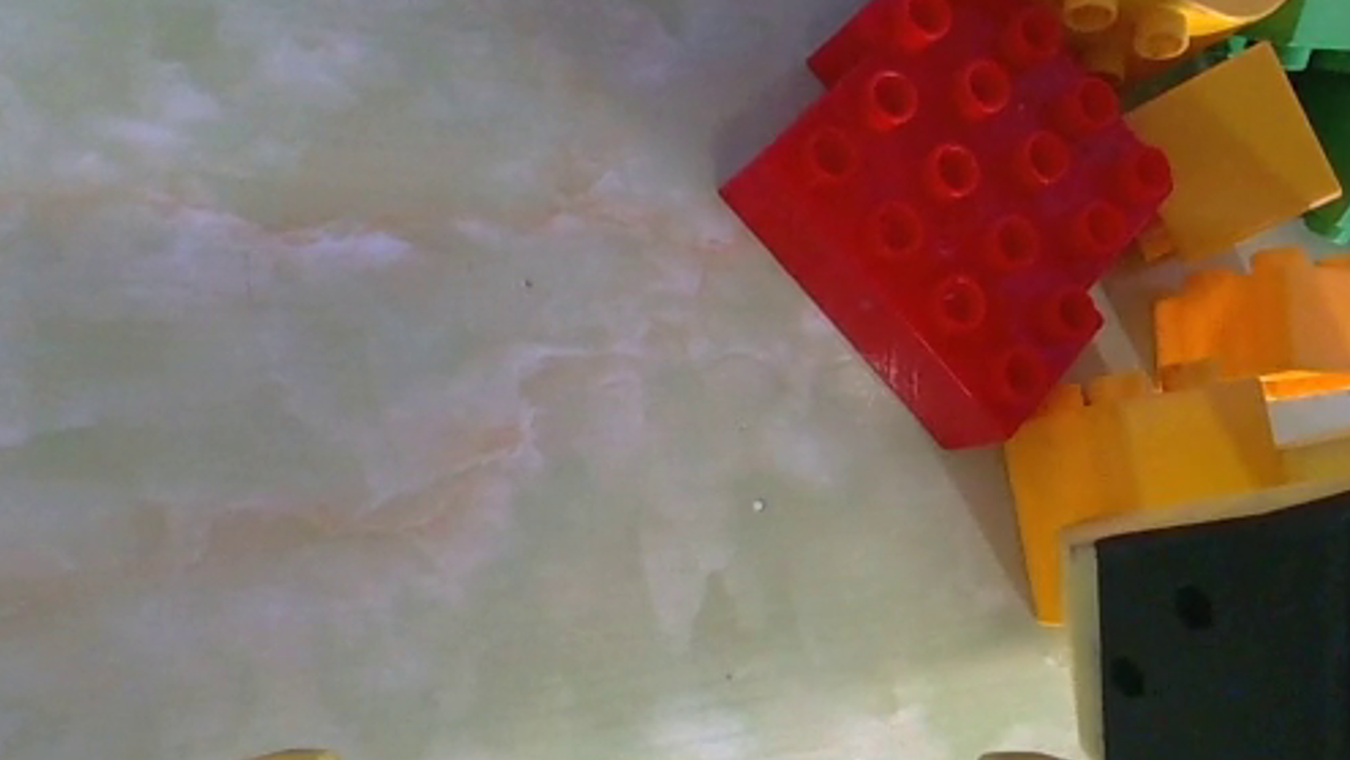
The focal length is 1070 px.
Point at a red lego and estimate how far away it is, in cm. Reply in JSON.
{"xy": [962, 186], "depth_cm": 17.8}
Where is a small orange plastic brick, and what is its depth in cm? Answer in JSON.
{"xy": [1332, 325], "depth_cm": 18.9}
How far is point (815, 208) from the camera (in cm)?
17.2
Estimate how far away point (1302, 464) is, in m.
0.177
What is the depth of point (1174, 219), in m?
0.204
